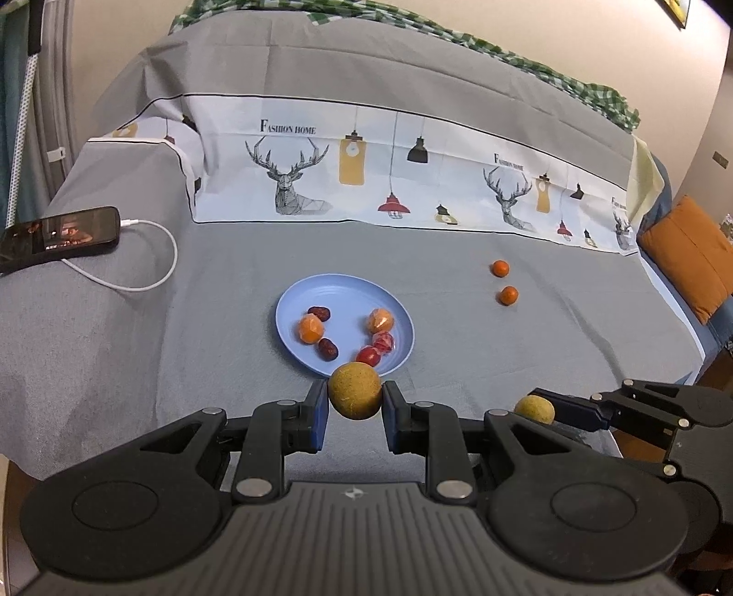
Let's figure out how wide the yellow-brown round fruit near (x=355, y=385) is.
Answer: around 2.1 cm
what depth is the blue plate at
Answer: around 53.2 cm
